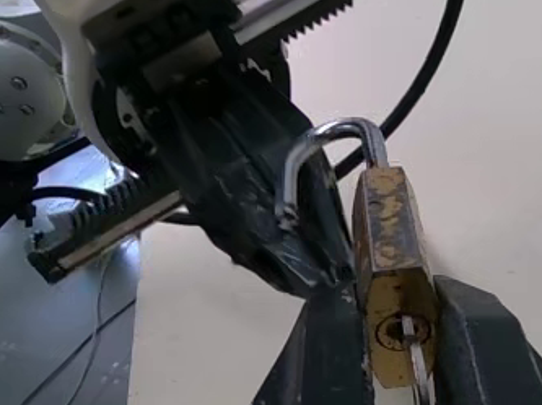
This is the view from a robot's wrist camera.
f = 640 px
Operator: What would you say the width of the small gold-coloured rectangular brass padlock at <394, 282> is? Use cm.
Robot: 1cm
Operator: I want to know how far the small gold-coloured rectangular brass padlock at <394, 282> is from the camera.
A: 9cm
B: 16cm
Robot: A: 9cm
